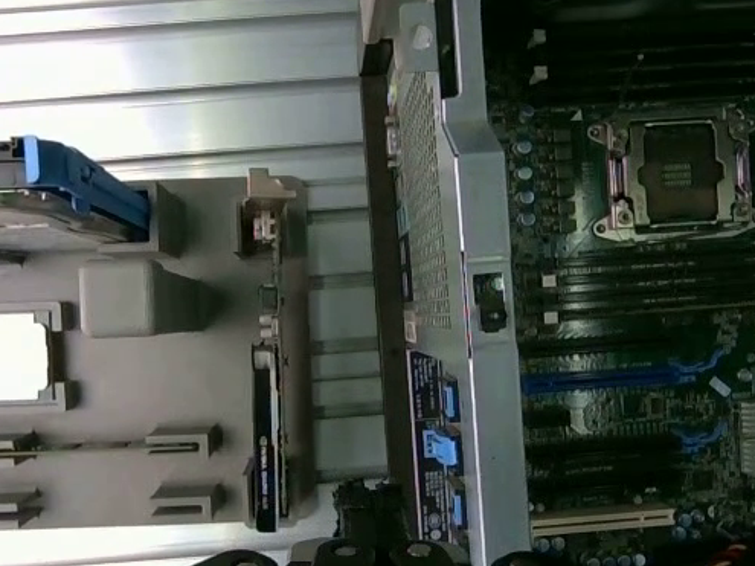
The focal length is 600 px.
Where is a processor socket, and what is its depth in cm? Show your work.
Position in the image: (679, 183)
Opposite edges: (608, 177), (748, 170)
Span in the image = sqrt((748 - 608)^2 + (177 - 170)^2) = 140 px
True span ≈ 8.4 cm
Distance from the camera = focal length * true span / span in the image = 600 * 8.4 / 140 = 36.0 cm
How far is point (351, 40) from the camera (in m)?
0.359
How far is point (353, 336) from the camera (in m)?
0.365
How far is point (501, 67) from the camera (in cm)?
34.0
